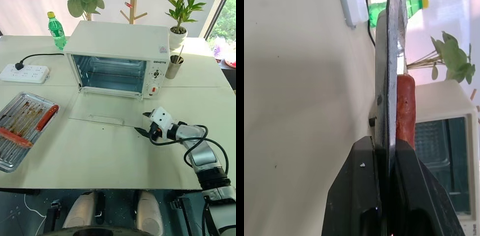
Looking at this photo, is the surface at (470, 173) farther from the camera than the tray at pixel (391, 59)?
yes
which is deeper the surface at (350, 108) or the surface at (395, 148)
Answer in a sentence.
Checking the surface at (350, 108) against the surface at (395, 148), the farther from the camera turns out to be the surface at (350, 108).
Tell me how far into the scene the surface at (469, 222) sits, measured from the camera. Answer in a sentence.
Relative to the camera, the surface at (469, 222) sits at a depth of 0.488 m.
